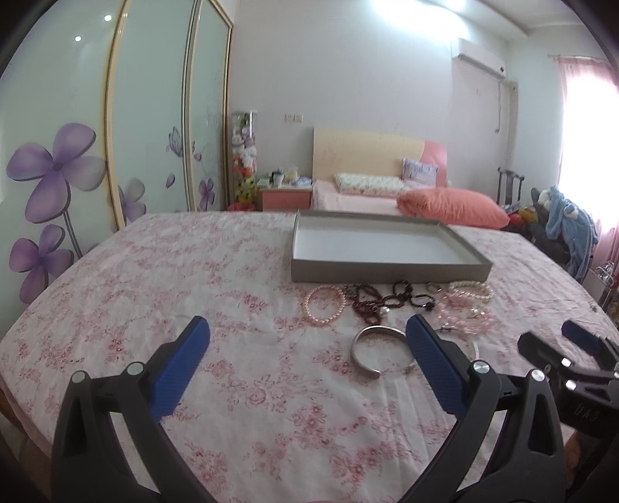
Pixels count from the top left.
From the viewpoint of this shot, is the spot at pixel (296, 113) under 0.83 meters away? No
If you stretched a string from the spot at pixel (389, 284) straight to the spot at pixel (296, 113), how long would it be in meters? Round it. 2.23
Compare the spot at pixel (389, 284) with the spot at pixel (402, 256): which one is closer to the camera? spot at pixel (389, 284)
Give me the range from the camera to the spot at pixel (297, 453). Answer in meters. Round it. 0.12
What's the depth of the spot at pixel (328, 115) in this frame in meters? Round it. 2.05
